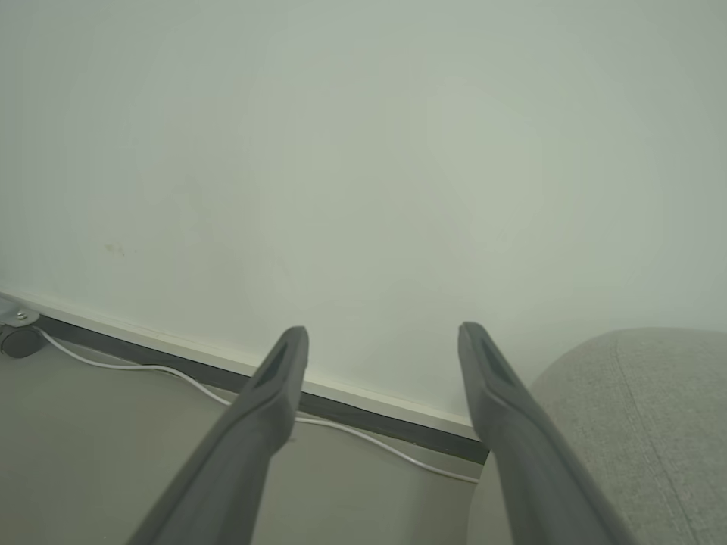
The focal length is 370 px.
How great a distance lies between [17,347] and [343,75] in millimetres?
697

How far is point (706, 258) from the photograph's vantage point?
33.1 centimetres

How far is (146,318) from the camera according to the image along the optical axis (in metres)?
0.602

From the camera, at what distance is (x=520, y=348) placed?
16.97 inches

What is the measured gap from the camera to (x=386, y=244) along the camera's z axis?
426 mm

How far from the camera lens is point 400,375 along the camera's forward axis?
1.650 feet

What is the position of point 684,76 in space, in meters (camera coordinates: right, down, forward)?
(0.252, -0.155, 0.285)

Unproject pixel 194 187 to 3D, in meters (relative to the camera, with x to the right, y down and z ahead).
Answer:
(-0.206, -0.103, 0.468)

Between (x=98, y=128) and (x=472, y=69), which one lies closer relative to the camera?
(x=472, y=69)

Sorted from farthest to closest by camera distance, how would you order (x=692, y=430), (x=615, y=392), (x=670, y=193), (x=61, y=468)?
(x=61, y=468) → (x=670, y=193) → (x=615, y=392) → (x=692, y=430)

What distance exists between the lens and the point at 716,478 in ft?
0.427

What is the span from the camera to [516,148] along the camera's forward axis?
1.133 ft

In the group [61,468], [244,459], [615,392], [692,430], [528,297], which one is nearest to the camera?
[244,459]

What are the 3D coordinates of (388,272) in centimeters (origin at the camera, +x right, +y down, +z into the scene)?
(2.9, 0.0, 43.9)

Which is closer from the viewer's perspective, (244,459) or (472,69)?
(244,459)

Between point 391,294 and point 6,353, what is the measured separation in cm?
66.6

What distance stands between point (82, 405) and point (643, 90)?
0.777m

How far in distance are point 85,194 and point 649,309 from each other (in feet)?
2.326

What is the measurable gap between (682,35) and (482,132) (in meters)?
0.160

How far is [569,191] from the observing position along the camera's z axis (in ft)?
1.135

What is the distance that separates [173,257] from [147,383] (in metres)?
0.230

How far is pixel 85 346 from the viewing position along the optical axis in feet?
2.164

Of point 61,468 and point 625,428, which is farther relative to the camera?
point 61,468
